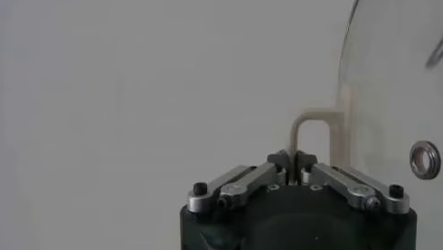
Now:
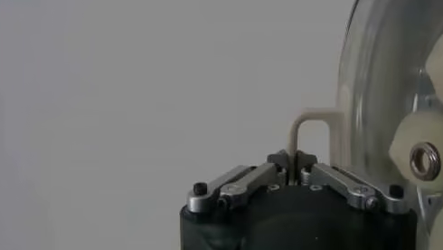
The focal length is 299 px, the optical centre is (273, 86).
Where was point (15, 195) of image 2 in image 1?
[44, 14]
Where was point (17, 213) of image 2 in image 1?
[47, 31]
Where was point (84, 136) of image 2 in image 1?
out of view
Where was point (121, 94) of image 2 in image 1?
out of view
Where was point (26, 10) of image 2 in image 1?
out of view
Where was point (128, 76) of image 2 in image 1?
out of view
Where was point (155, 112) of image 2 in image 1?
out of view
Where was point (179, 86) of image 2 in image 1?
out of view
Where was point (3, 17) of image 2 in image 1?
out of view
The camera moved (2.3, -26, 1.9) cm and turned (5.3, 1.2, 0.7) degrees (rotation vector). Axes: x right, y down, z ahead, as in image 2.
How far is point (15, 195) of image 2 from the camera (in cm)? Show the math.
In image 1: (44, 14)
Lens distortion: small
Without the rotation = (44, 14) rotated by (-5.3, -1.2, -0.7) degrees = (37, 45)
Disparity in y = 45 - 195 = -150 px
Pixels from centre = 45 - 86 = -41 px
Depth = (focal length * move down - pixels from centre * move ahead) / disparity = (299 * (-26) - (-41) * 1.9) / (-150) = (-7774 - (-77.9)) / (-150) = -7696.1 / (-150) = 51.3 cm
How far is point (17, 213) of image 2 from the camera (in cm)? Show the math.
In image 1: (47, 31)
Lens distortion: small
Without the rotation = (47, 31) rotated by (-5.3, -1.2, -0.7) degrees = (39, 61)
Disparity in y = 61 - 213 = -152 px
Pixels from centre = 61 - 86 = -25 px
Depth = (focal length * move down - pixels from centre * move ahead) / disparity = (299 * (-26) - (-25) * 1.9) / (-152) = (-7774 - (-47.5)) / (-152) = -7726.5 / (-152) = 50.8 cm
